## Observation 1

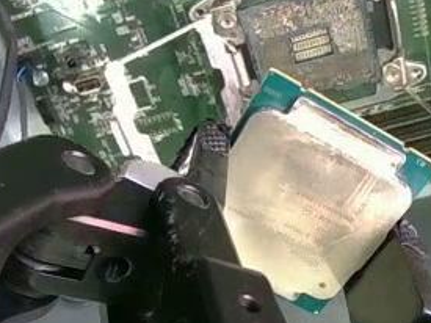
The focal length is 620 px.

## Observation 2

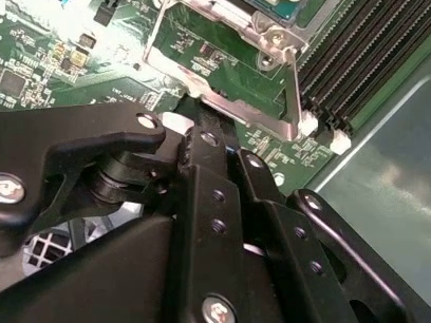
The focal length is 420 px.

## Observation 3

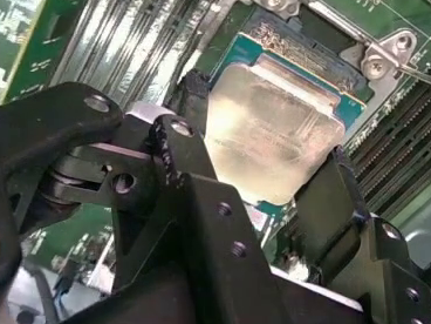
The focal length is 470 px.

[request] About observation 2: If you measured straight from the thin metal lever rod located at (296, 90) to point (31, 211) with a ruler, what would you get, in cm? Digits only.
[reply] 14.2
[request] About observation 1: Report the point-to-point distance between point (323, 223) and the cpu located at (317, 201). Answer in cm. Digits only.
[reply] 0.6
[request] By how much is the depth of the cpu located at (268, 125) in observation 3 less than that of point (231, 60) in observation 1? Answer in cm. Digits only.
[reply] 16.5
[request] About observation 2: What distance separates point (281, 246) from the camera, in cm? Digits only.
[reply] 9.1
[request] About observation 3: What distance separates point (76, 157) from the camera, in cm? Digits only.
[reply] 9.9
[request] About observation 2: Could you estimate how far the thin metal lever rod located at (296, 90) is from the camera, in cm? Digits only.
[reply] 18.7
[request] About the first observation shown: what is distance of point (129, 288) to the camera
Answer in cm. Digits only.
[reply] 10.7
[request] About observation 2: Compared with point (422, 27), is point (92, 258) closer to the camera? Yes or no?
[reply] Yes
